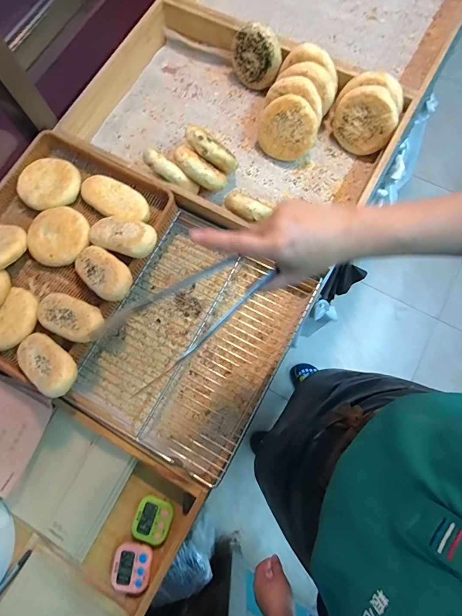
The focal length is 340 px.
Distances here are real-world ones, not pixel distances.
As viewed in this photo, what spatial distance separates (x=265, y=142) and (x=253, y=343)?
1.358 ft

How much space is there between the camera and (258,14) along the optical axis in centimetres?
85.1

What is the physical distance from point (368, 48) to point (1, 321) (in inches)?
38.28

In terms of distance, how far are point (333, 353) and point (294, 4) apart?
1.101 m

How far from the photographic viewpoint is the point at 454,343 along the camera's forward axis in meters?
1.428

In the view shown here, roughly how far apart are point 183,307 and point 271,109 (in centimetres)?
42.3

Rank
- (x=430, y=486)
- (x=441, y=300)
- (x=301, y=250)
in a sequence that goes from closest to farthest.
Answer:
(x=430, y=486), (x=301, y=250), (x=441, y=300)

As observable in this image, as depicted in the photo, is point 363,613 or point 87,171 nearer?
point 363,613

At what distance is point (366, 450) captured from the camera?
0.349 metres

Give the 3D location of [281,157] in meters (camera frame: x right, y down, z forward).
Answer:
(0.104, -0.310, 0.703)

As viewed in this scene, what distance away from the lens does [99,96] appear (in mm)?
750

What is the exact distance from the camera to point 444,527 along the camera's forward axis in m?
0.212

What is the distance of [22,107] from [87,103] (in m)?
0.178

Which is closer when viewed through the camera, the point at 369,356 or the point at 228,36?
the point at 228,36

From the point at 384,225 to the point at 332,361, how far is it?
1107 mm

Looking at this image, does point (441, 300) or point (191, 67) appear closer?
point (191, 67)

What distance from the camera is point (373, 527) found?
10.21 inches

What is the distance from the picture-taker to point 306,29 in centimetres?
83.0

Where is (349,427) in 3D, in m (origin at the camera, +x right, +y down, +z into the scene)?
(0.157, 0.159, 0.450)

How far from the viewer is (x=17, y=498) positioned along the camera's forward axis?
54.9cm

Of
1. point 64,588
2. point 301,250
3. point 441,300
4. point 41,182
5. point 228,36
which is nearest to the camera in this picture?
point 301,250

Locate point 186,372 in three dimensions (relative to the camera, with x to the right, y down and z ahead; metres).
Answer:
(-0.081, 0.117, 0.615)

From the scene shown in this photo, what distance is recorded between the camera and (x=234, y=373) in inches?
24.10
